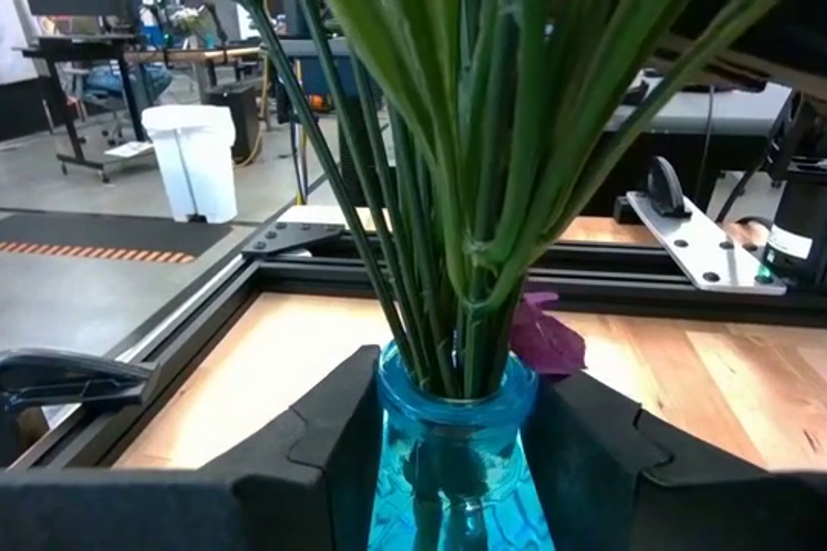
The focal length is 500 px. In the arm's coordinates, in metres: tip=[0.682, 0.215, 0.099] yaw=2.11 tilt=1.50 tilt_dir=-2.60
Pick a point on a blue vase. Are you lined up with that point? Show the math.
Blue vase: pixel (451, 449)
Spot straight below the gripper: below the picture
Error right in the picture: about -0.002 m
Error up in the picture: about -0.025 m (as if seen from straight overhead; perspective puts the point's pixel above the landing spot)
Picture right, in the arm's axes = (cos(yaw), sin(yaw)) = (cos(2.11), sin(2.11)) = (-0.513, 0.858)
Picture up, in the arm's axes = (-sin(yaw), cos(yaw)) = (-0.858, -0.513)
Move = error right * picture right + error up * picture up = -0.002 * (-0.513, 0.858) + (-0.025) * (-0.858, -0.513) = (0.022, 0.011) m
Target = tip + move = (0.682, 0.215) + (0.022, 0.011) = (0.704, 0.226) m
Length of the move = sqrt(0.022^2 + 0.011^2) = 0.025 m
Lined up (within 0.02 m)? 0.025 >= 0.02, so no
